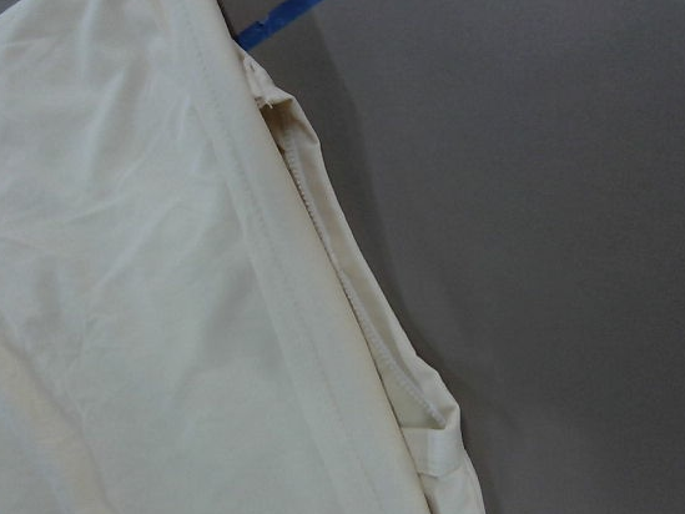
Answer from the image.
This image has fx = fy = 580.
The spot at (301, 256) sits 0.245 m from the camera.
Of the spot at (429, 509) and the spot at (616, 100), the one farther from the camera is the spot at (429, 509).
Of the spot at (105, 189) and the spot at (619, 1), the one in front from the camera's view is the spot at (619, 1).
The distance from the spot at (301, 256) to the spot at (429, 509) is 0.118 m.
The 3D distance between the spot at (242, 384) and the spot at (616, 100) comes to 0.202 m.
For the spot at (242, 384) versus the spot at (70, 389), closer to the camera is the spot at (242, 384).
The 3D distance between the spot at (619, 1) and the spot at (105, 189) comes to 0.257 m.
